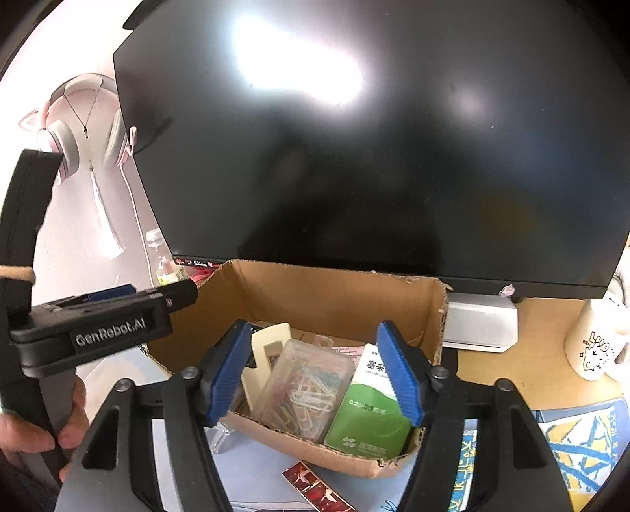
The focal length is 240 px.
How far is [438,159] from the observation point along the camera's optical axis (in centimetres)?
14.8

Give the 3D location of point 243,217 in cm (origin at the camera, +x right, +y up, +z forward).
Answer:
(-7.3, 4.7, 24.3)

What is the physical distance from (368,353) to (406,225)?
106 mm

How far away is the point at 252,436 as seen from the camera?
168 millimetres

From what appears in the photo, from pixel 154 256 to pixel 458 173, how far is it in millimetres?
430

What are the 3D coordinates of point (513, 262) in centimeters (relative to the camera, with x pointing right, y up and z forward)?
(18.0, -0.1, 16.5)

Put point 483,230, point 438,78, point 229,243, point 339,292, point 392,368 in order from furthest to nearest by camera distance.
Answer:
point 229,243, point 339,292, point 483,230, point 438,78, point 392,368

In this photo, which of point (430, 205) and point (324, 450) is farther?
point (430, 205)

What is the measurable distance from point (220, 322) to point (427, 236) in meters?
0.241

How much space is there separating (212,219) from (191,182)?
5.1cm

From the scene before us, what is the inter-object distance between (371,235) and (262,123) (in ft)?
0.441

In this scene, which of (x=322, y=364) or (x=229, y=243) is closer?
(x=322, y=364)

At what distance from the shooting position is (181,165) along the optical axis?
0.229m

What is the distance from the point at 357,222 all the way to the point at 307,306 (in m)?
0.117

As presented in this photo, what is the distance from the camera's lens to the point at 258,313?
0.319 metres

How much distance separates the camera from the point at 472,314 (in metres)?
0.215

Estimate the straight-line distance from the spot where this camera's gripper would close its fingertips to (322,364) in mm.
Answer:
46

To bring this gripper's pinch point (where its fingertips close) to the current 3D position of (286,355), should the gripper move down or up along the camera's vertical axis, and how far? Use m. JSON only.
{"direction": "down", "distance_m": 0.031}

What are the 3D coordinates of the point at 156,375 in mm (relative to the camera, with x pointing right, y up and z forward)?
(-218, -158, 256)

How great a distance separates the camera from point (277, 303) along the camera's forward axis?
11.39 inches

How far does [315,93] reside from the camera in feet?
0.486

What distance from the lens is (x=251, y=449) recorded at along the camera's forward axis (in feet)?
0.575

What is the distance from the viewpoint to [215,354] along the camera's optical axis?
8.7 cm

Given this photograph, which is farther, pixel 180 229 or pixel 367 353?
pixel 180 229

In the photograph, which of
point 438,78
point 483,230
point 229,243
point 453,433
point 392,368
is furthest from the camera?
point 229,243

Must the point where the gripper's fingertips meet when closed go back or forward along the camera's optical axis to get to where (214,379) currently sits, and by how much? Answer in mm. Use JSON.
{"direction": "back", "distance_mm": 58}

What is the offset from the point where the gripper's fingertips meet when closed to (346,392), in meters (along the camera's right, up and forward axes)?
(0.020, -0.048, 0.010)
